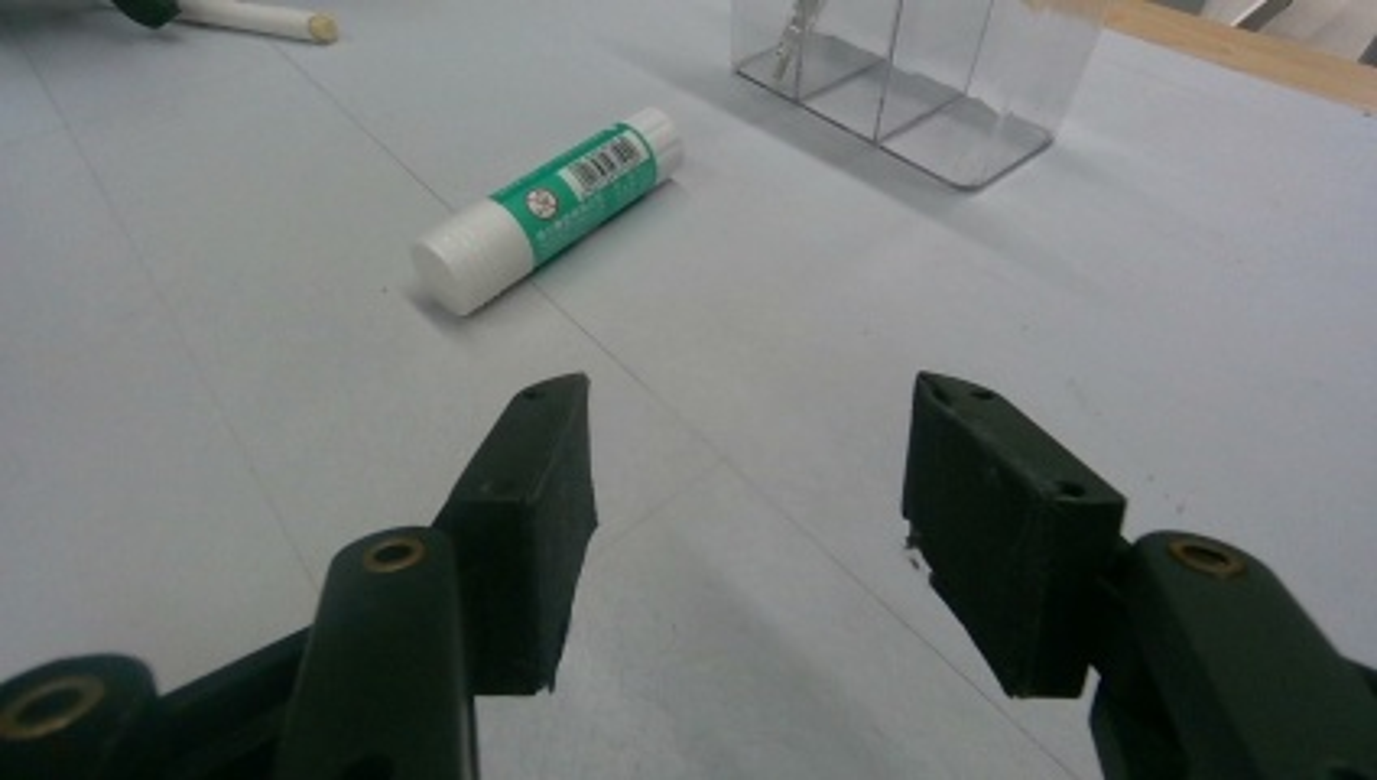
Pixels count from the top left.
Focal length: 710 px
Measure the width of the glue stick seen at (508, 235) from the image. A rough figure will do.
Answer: 2 cm
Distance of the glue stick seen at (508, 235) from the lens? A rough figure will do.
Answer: 20 cm
